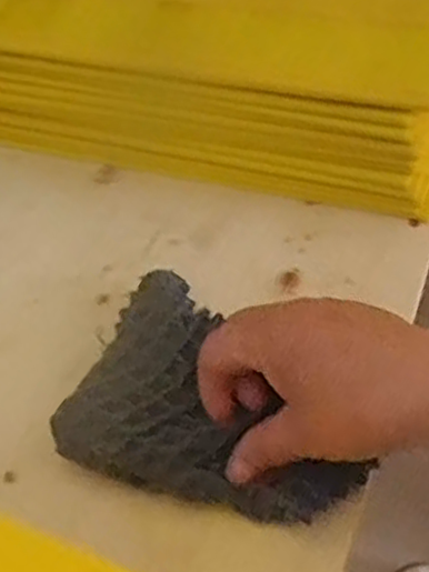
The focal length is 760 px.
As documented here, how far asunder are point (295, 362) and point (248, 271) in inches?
5.54

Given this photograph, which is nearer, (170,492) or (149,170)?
(170,492)

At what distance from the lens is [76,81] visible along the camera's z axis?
487 mm

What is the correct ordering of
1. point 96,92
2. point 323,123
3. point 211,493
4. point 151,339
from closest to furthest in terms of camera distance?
point 211,493, point 151,339, point 323,123, point 96,92

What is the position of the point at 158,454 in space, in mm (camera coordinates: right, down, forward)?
(-26, 78, 355)

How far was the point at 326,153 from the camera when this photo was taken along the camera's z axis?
0.45 meters

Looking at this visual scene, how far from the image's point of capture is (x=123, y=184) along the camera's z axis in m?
0.52

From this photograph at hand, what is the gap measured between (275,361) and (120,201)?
21.5 centimetres

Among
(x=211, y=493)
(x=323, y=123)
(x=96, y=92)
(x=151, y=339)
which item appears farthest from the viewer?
(x=96, y=92)

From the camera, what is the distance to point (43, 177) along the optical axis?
20.99 inches

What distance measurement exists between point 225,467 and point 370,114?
0.21 m

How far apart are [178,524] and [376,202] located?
22.8 cm

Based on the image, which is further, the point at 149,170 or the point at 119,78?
the point at 149,170

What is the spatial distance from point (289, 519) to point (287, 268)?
0.16m

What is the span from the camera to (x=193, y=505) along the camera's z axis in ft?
1.18

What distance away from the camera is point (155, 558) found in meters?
0.35

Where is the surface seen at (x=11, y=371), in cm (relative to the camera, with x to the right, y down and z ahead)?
(-11.1, 4.7, 42.2)

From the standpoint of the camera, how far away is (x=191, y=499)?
0.36 m

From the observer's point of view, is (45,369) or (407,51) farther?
(407,51)

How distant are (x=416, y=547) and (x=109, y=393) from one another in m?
0.48

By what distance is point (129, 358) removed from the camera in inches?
15.38

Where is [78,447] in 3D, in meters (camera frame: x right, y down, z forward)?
(-0.065, 0.076, 0.367)

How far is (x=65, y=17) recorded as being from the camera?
1.672 feet
